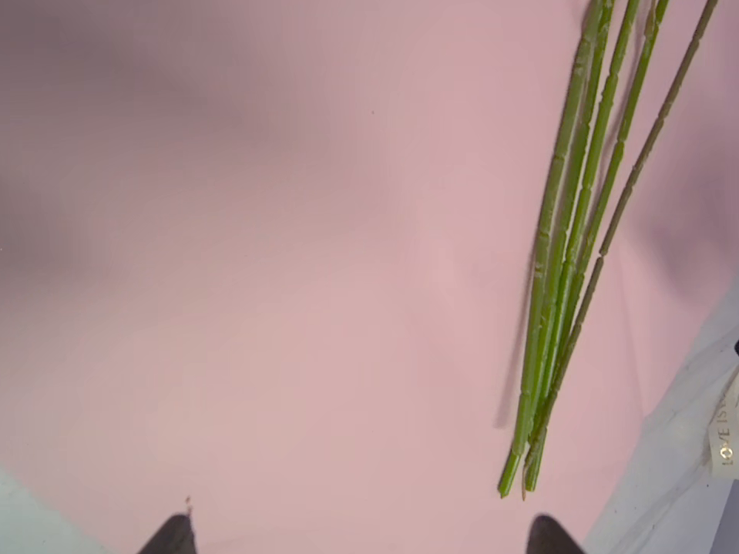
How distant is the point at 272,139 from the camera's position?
155mm

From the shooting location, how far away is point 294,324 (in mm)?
178

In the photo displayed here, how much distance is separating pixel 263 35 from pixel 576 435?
0.973 ft

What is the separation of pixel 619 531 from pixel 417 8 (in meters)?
0.421

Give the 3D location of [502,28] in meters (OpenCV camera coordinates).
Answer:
(0.053, -0.093, 0.204)

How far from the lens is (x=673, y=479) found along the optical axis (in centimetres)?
48.9

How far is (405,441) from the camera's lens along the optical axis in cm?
23.0

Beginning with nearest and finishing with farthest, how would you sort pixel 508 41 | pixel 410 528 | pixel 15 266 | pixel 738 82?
pixel 15 266
pixel 508 41
pixel 410 528
pixel 738 82

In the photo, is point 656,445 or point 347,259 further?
point 656,445

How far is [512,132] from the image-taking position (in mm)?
223

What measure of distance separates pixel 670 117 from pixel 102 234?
1.050 feet

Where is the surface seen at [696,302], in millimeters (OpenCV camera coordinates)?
(259, 18, 416)

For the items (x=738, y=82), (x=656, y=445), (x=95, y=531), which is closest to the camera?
(x=95, y=531)

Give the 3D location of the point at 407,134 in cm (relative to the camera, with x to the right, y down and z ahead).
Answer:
(1.3, -4.9, 18.7)

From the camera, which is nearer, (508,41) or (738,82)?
(508,41)

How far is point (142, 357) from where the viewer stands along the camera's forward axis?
0.486ft

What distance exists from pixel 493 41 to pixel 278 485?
0.177 metres

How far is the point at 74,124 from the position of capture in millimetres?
123

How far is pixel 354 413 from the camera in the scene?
0.675ft

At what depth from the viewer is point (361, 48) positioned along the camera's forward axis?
166 millimetres

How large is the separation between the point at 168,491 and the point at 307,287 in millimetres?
73

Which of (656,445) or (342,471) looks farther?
(656,445)

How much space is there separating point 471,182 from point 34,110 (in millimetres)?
154
